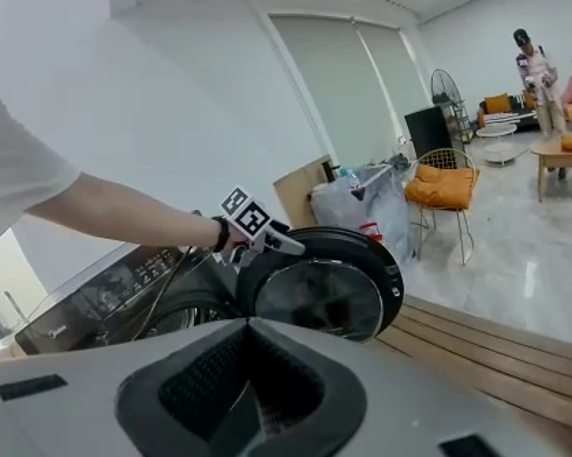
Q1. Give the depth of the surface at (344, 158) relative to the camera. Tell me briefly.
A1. Looking through the camera, the surface at (344, 158) is about 2.19 m away.

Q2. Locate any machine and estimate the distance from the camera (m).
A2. (111, 288), 0.36 m

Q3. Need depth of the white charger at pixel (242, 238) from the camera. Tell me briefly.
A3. I can't spot any white charger.

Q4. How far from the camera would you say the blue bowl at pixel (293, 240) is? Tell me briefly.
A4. I can't answer that: there isn't a blue bowl in the photo.

